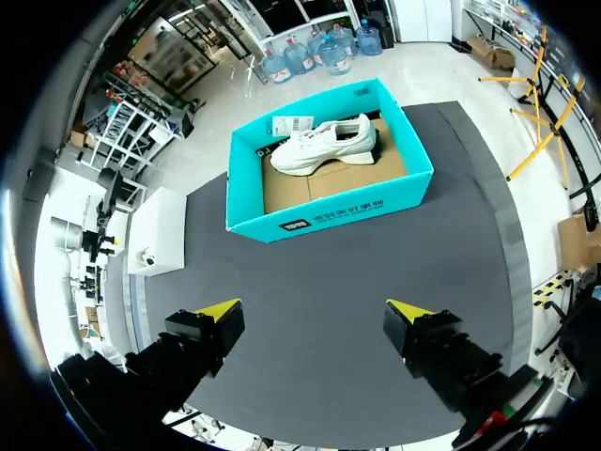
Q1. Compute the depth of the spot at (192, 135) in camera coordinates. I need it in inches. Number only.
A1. 94.3

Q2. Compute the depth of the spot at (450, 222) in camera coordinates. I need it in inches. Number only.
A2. 14.7

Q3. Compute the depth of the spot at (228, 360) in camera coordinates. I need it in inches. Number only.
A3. 19.2

